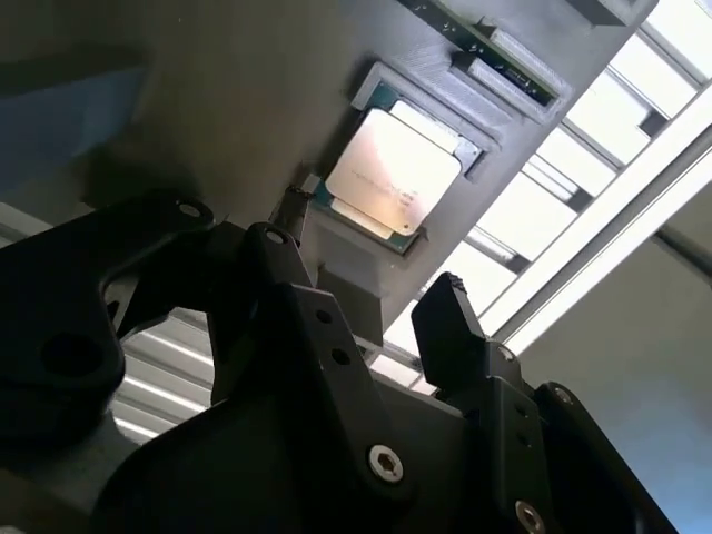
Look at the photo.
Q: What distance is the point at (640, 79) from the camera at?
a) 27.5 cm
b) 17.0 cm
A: b
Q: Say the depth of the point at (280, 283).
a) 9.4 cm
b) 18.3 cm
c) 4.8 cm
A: a
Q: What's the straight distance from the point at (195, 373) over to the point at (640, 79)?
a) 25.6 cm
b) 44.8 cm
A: a
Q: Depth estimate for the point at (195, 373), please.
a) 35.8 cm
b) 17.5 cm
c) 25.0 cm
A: c
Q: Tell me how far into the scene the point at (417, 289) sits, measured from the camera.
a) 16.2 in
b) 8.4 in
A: b
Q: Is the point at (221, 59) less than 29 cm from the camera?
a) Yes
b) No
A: a
